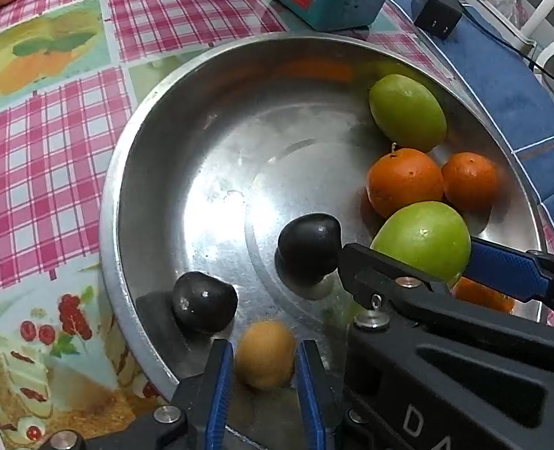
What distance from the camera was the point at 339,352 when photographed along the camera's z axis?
14.7 centimetres

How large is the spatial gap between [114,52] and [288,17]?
13.5cm

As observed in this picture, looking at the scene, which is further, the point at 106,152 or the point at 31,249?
the point at 106,152

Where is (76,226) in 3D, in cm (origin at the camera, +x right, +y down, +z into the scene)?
(-9.6, -0.1, 14.5)

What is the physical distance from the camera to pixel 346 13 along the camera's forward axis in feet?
0.730

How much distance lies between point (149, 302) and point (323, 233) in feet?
0.246

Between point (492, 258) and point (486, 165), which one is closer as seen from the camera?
point (492, 258)

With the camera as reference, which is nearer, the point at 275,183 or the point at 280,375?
the point at 280,375

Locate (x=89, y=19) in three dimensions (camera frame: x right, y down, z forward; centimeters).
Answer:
(-14.2, -16.5, 20.4)

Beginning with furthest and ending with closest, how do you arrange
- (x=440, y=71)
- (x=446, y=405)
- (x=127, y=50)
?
(x=440, y=71)
(x=127, y=50)
(x=446, y=405)

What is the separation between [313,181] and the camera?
0.588 feet

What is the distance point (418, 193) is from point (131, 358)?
148 mm

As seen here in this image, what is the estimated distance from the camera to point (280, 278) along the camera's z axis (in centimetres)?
15.5

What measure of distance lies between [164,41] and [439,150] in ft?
0.642

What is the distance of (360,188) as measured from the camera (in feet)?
0.602

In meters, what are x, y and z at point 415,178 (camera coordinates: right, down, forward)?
(0.064, -0.022, 0.150)

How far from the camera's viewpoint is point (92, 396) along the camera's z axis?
0.118 m

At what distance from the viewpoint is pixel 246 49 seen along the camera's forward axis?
0.168m

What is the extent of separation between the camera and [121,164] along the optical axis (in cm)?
12.7

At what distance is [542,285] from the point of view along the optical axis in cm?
10.0

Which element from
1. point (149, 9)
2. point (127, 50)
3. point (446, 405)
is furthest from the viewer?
point (149, 9)

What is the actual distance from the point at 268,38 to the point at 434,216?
13.0cm

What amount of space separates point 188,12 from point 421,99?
7.01 inches
